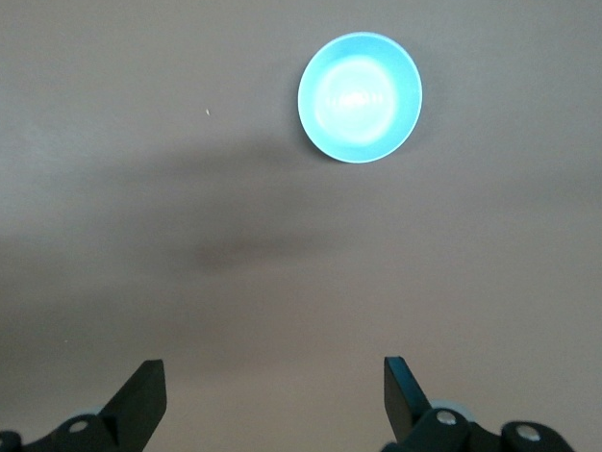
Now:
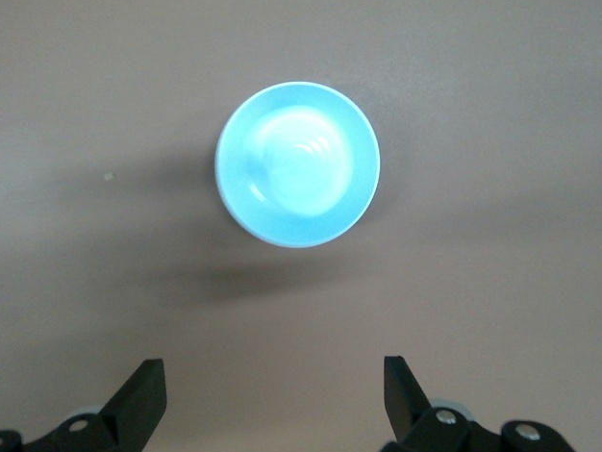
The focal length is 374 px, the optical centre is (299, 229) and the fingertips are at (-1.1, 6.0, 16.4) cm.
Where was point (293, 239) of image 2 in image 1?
[346, 159]
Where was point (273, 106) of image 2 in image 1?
[339, 54]
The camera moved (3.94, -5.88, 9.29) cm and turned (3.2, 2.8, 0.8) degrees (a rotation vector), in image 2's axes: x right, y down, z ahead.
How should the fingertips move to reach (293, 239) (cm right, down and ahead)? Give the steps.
In image 1: (346, 159)
Lens distortion: small
Corrected for the turn = (346, 159) rotated by (-3.2, -2.8, -0.8) degrees = (326, 180)
Parallax in y = 180 - 239 = -59 px
Pixels from centre = 180 - 229 = -49 px
Depth = (focal length × move down - pixels from centre × move ahead) / parallax = (374 × (-5.88) - (-49) × 9.29) / (-59) = (-2199.12 - (-455.21)) / (-59) = -1743.91 / (-59) = 29.6 cm
Right of the camera = (x - centre x) × depth / focal length = (293 - 299) × 29.6 / 374 = -0.5 cm
Down from the camera = (y - centre y) × depth / focal length = (239 - 229) × 29.6 / 374 = 0.8 cm
From the fingertips = (right, down, depth) - fingertips = (-0.5, 0.8, 29.6) - (-1.1, 6.0, 16.4) = (0.6, -5.2, 13.2) cm
If I closed now, would that point be between the fingertips? no
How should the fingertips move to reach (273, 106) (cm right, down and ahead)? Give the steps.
In image 1: (339, 54)
Lens distortion: small
Corrected for the turn = (339, 54) rotated by (-3.2, -2.8, -0.8) degrees = (318, 79)
Parallax in x = 318 - 273 = 45 px
Pixels from centre = 318 - 299 = 19 px
Depth = (focal length × move right - pixels from centre × move ahead) / parallax = (374 × 3.94 - 19 × 9.29) / 45 = (1473.56 - 176.51) / 45 = 1297.05 / 45 = 28.8 cm
Right of the camera = (x - centre x) × depth / focal length = (273 - 299) × 28.8 / 374 = -2.0 cm
Down from the camera = (y - centre y) × depth / focal length = (106 - 229) × 28.8 / 374 = -9.5 cm
From the fingertips = (right, down, depth) - fingertips = (-2.0, -9.5, 28.8) - (-1.1, 6.0, 16.4) = (-0.9, -15.5, 12.4) cm
If I closed now, would that point be between the fingertips? no
